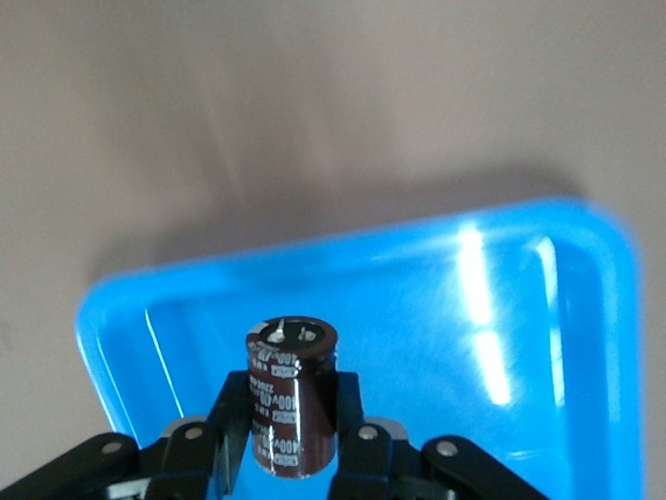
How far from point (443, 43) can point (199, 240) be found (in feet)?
0.490

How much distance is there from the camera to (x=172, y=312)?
0.804 feet

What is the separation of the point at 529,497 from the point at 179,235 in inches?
7.64

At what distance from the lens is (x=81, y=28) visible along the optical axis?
0.205 metres

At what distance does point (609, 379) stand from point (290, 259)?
15.1 centimetres

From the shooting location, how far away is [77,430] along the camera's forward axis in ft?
0.936

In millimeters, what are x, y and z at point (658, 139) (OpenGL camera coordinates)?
(141, 48, -199)

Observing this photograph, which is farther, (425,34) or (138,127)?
(138,127)

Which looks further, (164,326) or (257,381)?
(164,326)

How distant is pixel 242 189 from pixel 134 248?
0.228 ft

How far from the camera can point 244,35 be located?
0.656 ft

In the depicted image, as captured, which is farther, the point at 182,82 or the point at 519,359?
the point at 519,359

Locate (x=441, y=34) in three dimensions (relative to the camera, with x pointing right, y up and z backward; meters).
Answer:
(0.046, 0.092, -0.193)

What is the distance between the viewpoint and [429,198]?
216 millimetres

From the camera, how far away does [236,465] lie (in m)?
0.135

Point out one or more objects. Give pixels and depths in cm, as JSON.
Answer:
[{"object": "electrolytic capacitor", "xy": [291, 393], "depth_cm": 13.2}]

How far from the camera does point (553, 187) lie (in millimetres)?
209

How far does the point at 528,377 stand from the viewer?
0.238m
